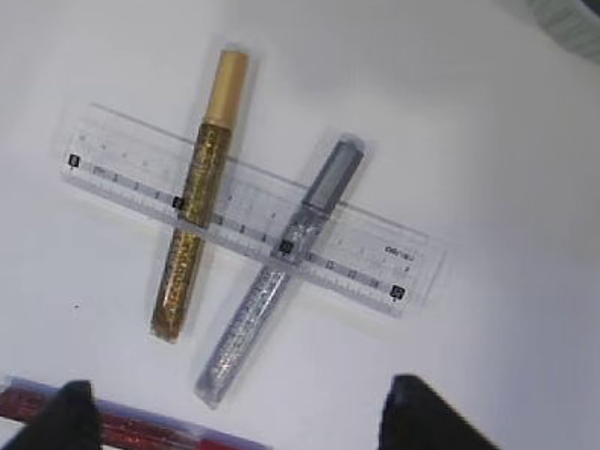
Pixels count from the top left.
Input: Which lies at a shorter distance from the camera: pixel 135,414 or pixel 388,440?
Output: Pixel 388,440.
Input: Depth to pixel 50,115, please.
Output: 33 centimeters.
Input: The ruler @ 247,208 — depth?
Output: 33 centimeters.
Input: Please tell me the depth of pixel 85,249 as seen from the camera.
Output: 34 centimeters.
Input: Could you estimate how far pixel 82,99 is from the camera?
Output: 33 centimeters.
